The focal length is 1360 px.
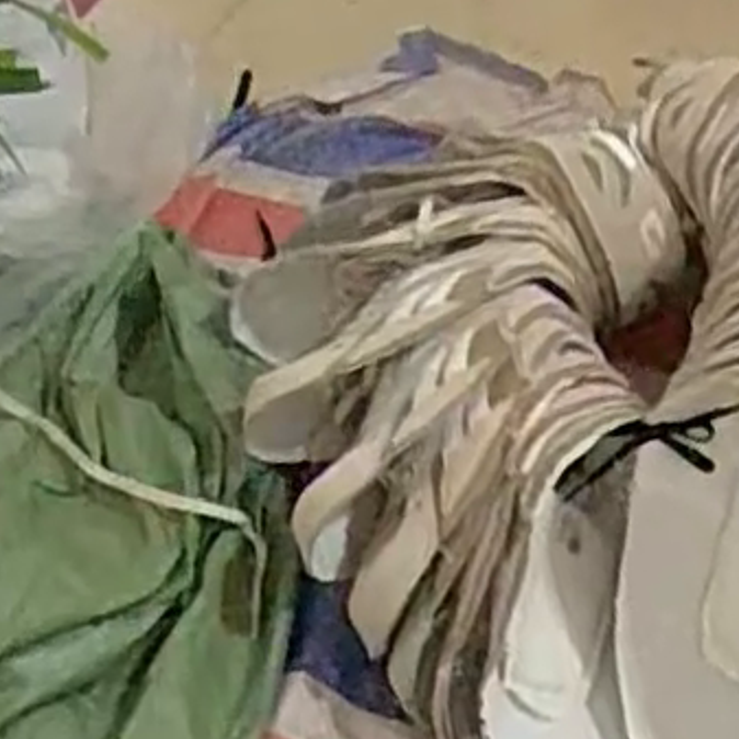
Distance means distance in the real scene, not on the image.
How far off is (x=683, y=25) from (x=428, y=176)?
0.58 meters

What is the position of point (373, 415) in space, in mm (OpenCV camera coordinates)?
(3, 28, 844)

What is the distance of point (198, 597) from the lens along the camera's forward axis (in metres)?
0.83

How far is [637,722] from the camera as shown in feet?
2.58

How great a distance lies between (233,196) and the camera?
1.14 m

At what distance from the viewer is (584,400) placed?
0.81 m

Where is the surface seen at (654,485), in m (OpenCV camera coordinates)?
(0.168, 0.068, 0.808)

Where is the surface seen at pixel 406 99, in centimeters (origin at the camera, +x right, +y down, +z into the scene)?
(3.4, -24.5, 121.9)

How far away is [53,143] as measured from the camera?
1.03m

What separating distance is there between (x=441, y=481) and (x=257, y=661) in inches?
6.13

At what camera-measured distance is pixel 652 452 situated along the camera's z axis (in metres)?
0.81

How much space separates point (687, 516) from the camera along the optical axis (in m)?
0.80

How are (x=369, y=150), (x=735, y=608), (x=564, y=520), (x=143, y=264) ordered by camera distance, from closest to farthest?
(x=735, y=608) < (x=564, y=520) < (x=143, y=264) < (x=369, y=150)

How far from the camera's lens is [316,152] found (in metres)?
1.15

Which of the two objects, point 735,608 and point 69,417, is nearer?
point 735,608

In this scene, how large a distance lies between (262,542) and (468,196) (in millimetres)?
273

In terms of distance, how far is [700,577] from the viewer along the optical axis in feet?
2.60

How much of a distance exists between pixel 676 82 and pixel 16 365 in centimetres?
51.0

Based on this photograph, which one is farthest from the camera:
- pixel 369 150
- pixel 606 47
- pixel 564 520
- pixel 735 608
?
pixel 606 47

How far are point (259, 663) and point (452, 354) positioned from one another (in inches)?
8.67

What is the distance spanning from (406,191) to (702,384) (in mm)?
275

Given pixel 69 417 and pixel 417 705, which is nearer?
pixel 417 705

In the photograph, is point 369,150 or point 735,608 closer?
point 735,608
